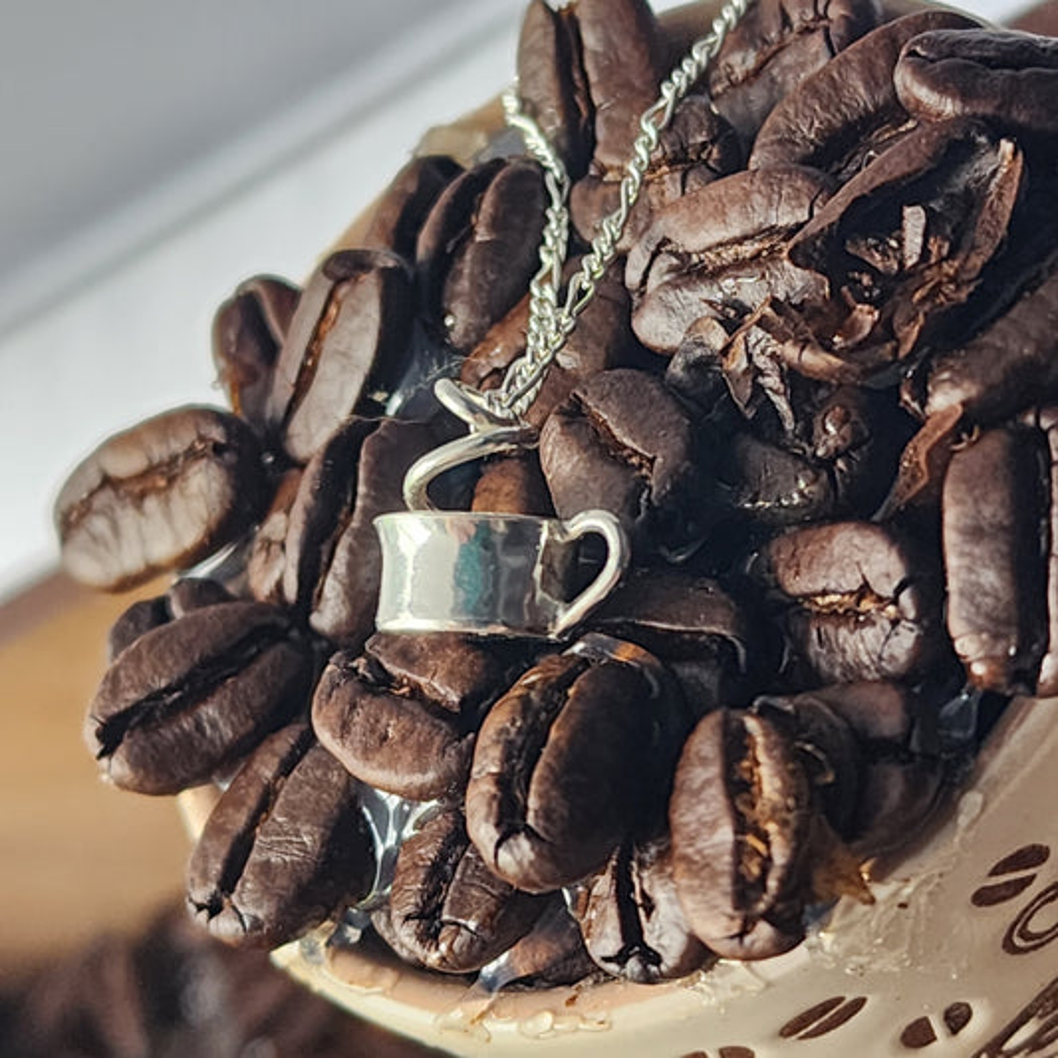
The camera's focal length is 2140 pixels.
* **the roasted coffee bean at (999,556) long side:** 0.012 meters
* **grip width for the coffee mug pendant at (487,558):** 0.012 meters
